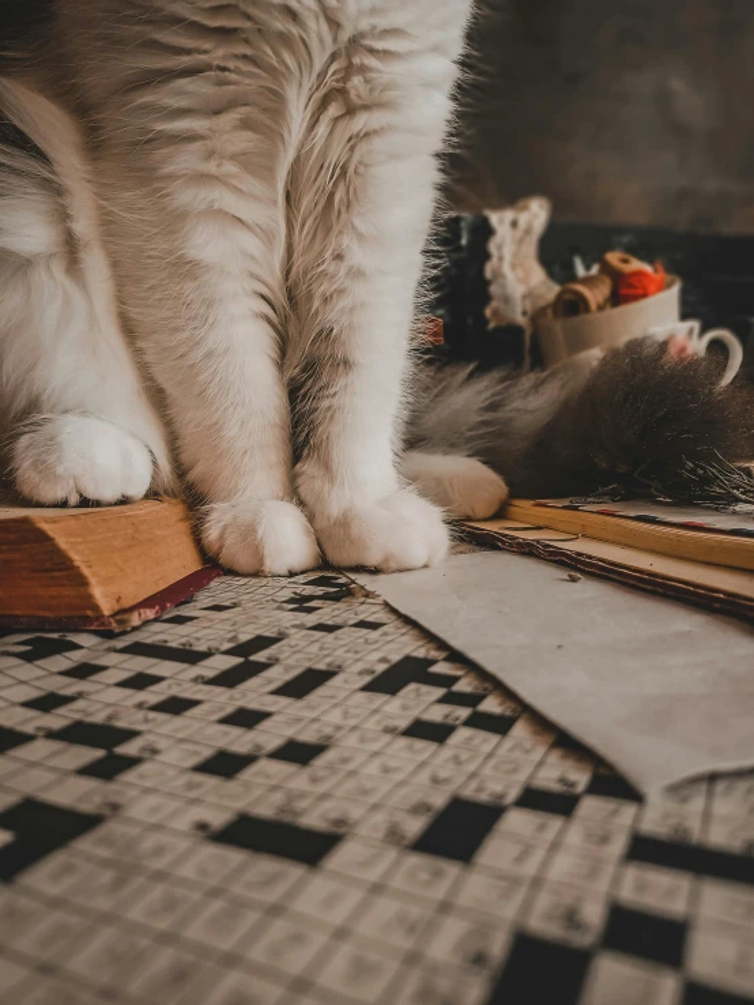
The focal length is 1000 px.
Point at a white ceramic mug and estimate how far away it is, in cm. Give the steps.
Position in the image: (634, 327)
Endpoints: (536, 330), (738, 341)
Apparent size = √((738 - 536)² + (341 - 330)²) = 202 px
Real size ≈ 11.0 cm
Distance from the camera = focal length × real size / apparent size = 1000 × 11.0 / 202 = 54.5 cm
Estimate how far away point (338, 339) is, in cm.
37.5
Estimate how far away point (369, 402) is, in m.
0.372
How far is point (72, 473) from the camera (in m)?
0.332
